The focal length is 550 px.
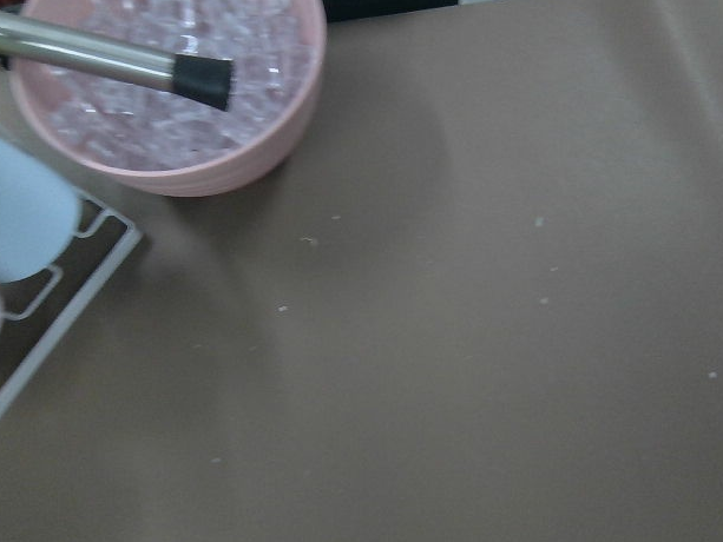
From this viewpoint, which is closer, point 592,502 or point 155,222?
point 592,502

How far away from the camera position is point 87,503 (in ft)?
1.150

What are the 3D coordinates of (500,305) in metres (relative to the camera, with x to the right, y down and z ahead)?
(0.096, 0.024, 0.379)

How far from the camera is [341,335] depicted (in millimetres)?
377

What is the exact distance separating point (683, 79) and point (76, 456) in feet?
1.714

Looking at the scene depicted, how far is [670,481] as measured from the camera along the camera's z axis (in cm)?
33.9

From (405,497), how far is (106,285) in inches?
10.05

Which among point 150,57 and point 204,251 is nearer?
point 150,57

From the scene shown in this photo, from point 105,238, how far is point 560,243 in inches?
12.99

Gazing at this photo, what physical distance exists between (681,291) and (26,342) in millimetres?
455

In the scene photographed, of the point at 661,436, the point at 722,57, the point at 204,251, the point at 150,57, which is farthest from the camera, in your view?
the point at 722,57

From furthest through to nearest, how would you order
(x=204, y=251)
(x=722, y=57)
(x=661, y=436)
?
(x=722, y=57), (x=204, y=251), (x=661, y=436)

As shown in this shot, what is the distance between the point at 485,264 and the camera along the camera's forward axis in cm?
38.9

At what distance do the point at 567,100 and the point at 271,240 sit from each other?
0.253 meters

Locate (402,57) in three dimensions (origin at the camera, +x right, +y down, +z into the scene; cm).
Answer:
(3.4, -17.4, 44.8)

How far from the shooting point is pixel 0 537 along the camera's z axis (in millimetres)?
347

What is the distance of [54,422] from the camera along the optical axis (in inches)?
14.48

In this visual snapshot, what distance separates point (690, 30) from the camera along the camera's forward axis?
443 mm

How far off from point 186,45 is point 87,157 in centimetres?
11.7

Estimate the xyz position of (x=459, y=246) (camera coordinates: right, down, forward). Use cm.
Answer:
(7.0, -1.7, 39.4)

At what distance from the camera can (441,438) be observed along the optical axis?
0.353 metres

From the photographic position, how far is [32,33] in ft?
1.022

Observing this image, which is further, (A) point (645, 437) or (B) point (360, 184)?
(B) point (360, 184)
